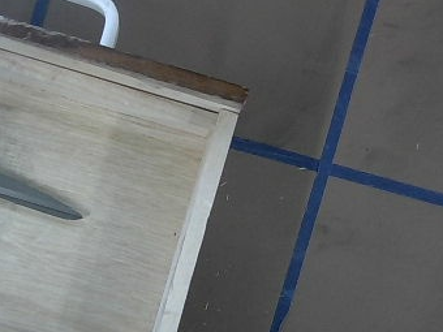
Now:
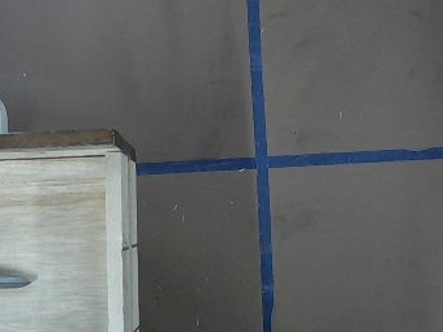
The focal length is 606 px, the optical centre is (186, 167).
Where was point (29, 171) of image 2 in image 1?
[124, 101]
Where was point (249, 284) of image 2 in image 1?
[270, 284]
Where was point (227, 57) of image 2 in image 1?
[326, 50]
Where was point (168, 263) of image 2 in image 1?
hidden
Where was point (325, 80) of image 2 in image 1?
[414, 106]
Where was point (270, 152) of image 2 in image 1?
[336, 160]
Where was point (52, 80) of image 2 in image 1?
[141, 10]
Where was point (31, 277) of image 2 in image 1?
[84, 213]
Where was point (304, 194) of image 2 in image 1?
[354, 212]
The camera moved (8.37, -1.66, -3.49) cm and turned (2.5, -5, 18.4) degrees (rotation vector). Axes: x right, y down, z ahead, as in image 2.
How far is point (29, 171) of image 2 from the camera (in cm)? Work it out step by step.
Same point in image 1: (124, 101)
Lens distortion: small
Without the rotation = (124, 101) rotated by (-2.5, 5, -18.4) degrees = (163, 142)
Disparity in x = 163 - 29 = 134 px
Pixels from centre = 163 - 186 = -23 px
Depth = (focal length * move right - pixels from centre * move ahead) / disparity = (606 * 8.37 - (-23) * (-3.49)) / 134 = (5072.22 - 80.27) / 134 = 4991.95 / 134 = 37.3 cm
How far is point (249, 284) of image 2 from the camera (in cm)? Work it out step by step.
Same point in image 1: (270, 284)
Lens distortion: small
Without the rotation = (270, 284) rotated by (-2.5, 5, -18.4) degrees = (363, 272)
Disparity in x = 363 - 249 = 114 px
Pixels from centre = 363 - 186 = 177 px
Depth = (focal length * move right - pixels from centre * move ahead) / disparity = (606 * 8.37 - 177 * (-3.49)) / 114 = (5072.22 - (-617.73)) / 114 = 5689.95 / 114 = 49.9 cm
